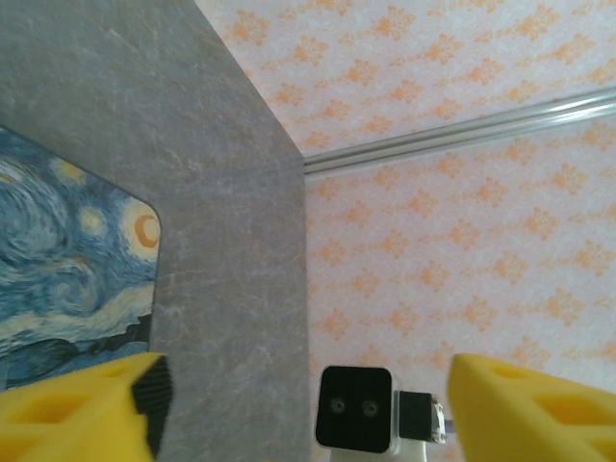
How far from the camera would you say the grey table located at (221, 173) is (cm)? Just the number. 45.7
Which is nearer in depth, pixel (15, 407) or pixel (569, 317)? pixel (15, 407)
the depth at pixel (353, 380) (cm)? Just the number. 20.4
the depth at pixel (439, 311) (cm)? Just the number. 64.7
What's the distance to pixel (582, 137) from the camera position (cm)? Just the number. 65.4
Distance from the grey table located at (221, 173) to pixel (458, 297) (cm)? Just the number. 44.8
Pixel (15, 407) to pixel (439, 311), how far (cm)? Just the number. 65.5
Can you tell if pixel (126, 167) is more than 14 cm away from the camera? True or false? true
